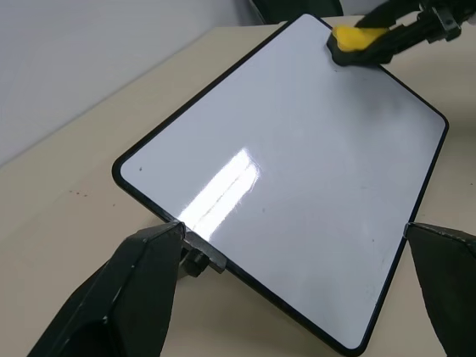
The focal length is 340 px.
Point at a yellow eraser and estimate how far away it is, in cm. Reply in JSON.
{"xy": [352, 38], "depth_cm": 29.2}
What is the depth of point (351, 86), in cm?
30.2
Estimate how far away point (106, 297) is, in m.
0.061
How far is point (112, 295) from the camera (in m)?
0.061
